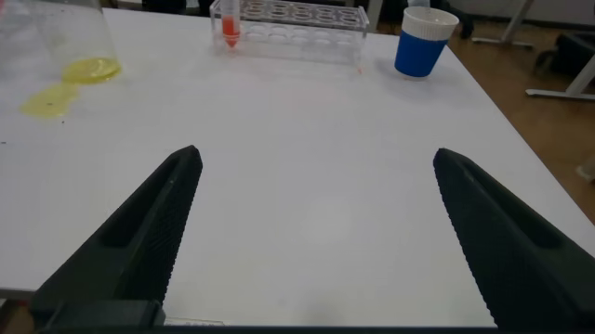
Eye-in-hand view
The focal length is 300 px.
The spot at pixel (158, 131) or the spot at pixel (376, 231), farther from camera? Answer: the spot at pixel (158, 131)
is the spot at pixel (392, 18) more distant from the lens than the spot at pixel (259, 175)
Write 1 for yes and 0 for no. Answer: 1
Depth-wise, which is further back, the spot at pixel (372, 143) or the spot at pixel (403, 221)? Answer: the spot at pixel (372, 143)
Judging from the image, how far is the spot at pixel (259, 175) from the spot at pixel (372, 143)? Answer: about 14.5 cm
Let me know the depth of the spot at pixel (328, 207). Answer: about 28.8 cm
What is the true 3D distance from the spot at pixel (158, 131) to the spot at pixel (392, 18)? Answer: about 316.7 cm
I'd like to know the distance between the spot at pixel (376, 231) and the spot at pixel (328, 207). Answer: about 4.9 cm
